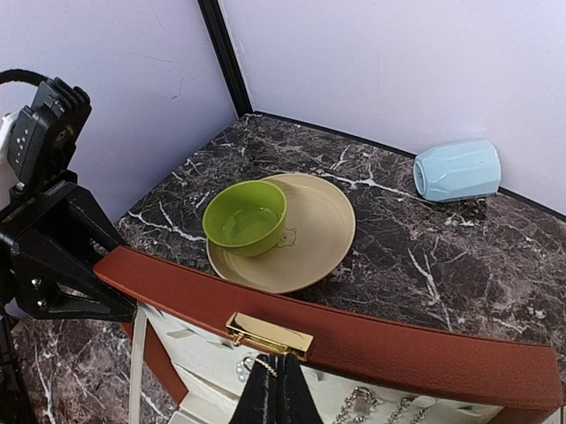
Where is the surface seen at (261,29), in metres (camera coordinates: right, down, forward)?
(-0.026, -0.356, 0.515)

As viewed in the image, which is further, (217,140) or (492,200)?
(217,140)

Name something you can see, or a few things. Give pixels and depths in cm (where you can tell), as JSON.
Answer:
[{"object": "thin chain", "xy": [269, 364]}, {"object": "pale blue cup", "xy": [458, 170], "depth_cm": 33.6}, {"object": "green bowl", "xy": [246, 214], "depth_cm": 43.1}, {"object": "gold clasp", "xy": [269, 334], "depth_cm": 10.2}, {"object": "beige plate", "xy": [314, 234], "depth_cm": 40.1}]

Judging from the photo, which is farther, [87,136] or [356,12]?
[87,136]

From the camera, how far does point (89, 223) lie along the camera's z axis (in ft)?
0.545

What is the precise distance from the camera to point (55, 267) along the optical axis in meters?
0.132

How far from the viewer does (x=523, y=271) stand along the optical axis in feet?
0.942

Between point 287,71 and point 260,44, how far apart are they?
82 millimetres

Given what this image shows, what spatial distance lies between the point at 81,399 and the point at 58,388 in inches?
2.19

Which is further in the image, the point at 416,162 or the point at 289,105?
the point at 289,105

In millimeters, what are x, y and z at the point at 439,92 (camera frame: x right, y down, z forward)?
(242, -177, 375)

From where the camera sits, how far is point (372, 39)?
15.38 inches

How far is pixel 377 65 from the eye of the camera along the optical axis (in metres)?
0.419

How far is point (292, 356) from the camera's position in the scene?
3.44 inches

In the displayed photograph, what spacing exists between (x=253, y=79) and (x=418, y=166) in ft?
1.398

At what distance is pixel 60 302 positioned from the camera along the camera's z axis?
0.153m

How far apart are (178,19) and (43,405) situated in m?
0.725

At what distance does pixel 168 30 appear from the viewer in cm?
50.5
